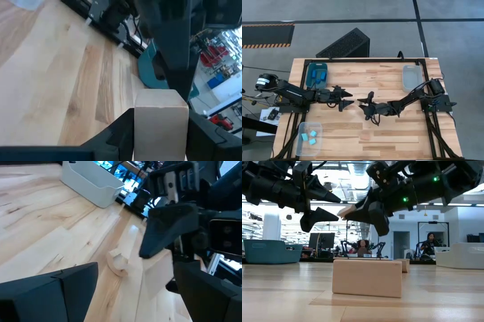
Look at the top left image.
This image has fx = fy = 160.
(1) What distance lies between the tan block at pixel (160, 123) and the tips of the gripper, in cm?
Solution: 2.4
